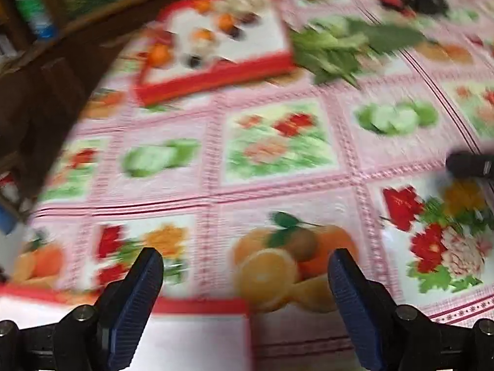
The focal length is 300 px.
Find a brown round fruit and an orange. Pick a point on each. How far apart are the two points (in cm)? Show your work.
Brown round fruit: at (302, 243), depth: about 20.7 cm
Orange: at (332, 238), depth: about 20.4 cm
Gap in the image plane: about 2.1 cm
Depth gap = 20.7 - 20.4 = 0.3 cm
Total distance = sqrt(gap in the image plane^2 + depth gap^2) = sqrt(2.1^2 + 0.3^2) = 2.1 cm
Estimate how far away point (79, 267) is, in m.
0.23
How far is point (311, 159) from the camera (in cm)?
25.3
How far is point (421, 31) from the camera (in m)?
0.36
